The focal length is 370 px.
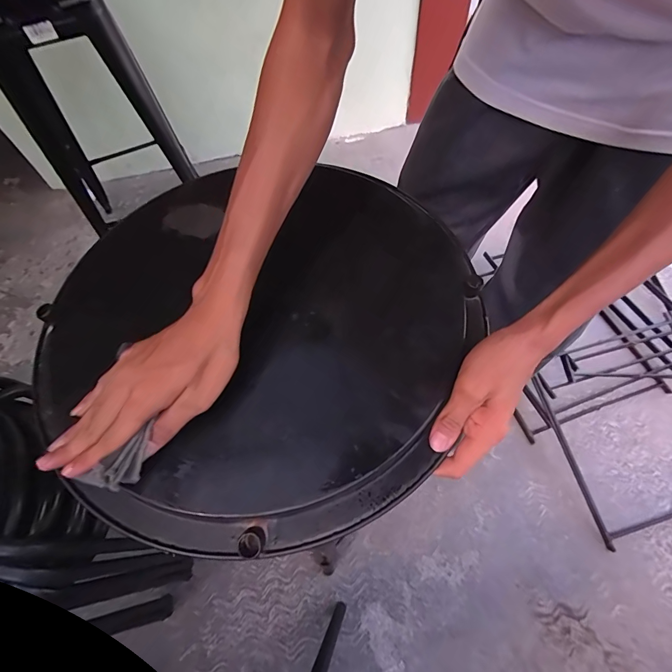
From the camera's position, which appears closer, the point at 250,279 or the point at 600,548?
the point at 250,279

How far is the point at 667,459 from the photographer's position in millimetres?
1016

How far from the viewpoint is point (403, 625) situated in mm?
867

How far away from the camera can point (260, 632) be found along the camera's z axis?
860 millimetres

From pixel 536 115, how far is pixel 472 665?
104.7 centimetres

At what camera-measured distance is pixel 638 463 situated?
3.328ft

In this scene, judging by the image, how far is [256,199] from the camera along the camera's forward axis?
30.7cm

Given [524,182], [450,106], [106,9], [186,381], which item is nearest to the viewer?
[186,381]

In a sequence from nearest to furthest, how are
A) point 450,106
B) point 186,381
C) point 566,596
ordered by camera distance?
point 186,381 → point 450,106 → point 566,596

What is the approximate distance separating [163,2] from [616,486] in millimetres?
1920

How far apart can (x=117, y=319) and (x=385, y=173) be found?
1.59 m

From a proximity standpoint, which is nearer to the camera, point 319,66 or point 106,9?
point 319,66

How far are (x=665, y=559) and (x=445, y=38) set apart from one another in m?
1.93

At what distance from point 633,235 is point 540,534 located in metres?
0.92

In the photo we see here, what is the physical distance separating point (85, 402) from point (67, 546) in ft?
0.96

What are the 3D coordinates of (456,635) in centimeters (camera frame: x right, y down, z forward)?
(27.3, 68.1, 84.1)

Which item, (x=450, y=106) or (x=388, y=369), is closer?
(x=388, y=369)

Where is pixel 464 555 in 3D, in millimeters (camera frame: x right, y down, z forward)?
(319, 545, 922)

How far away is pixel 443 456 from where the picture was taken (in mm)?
313

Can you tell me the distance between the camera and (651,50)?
0.35 metres

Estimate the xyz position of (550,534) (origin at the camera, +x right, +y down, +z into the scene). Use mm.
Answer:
(545, 504, 942)

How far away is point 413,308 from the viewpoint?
14.75 inches

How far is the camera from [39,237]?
5.014 ft
